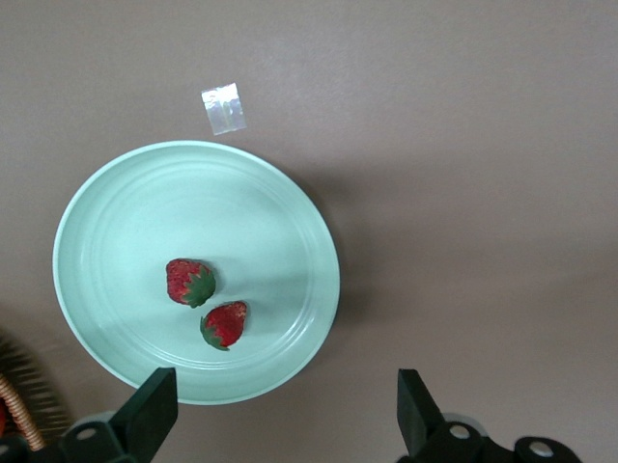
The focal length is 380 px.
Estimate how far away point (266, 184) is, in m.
0.26
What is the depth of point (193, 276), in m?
0.26
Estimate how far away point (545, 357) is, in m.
0.31
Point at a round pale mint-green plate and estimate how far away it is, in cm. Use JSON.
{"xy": [117, 203], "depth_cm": 25.9}
